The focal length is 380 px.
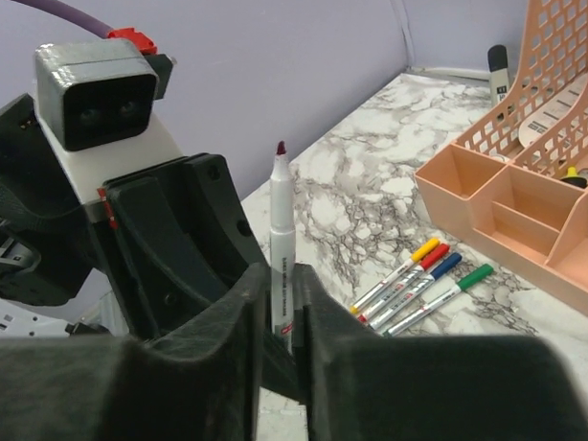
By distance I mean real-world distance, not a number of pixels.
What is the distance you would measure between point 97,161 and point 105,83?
0.137 feet

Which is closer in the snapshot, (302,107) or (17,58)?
(17,58)

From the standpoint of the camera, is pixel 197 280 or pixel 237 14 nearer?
pixel 197 280

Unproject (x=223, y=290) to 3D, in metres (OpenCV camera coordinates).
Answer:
(-0.033, 0.033, 0.177)

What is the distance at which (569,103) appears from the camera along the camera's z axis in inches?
19.03

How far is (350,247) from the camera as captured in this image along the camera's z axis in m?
0.54

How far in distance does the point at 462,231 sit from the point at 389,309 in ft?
0.41

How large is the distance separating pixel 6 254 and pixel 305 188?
49.3 cm

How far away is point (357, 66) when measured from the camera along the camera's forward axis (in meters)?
0.79

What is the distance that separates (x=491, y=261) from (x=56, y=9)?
443 millimetres

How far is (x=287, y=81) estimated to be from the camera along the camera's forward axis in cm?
74.2

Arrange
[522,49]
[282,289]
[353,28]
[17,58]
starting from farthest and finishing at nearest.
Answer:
1. [353,28]
2. [17,58]
3. [522,49]
4. [282,289]

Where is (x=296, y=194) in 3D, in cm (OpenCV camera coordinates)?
(0.5, -5.0, 72.1)

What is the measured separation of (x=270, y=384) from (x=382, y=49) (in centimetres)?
79.5

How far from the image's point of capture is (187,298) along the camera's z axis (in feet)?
0.59

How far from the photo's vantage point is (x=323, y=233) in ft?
1.94

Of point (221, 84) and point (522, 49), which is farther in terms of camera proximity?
point (221, 84)

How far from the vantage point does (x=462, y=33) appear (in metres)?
0.67

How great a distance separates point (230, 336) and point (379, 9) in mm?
838

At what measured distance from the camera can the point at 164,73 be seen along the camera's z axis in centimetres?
18.1

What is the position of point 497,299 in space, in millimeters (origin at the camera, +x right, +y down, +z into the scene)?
(215, 84, 393)

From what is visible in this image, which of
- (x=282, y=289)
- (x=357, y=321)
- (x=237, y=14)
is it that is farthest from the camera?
(x=237, y=14)

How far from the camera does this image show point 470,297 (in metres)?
0.41
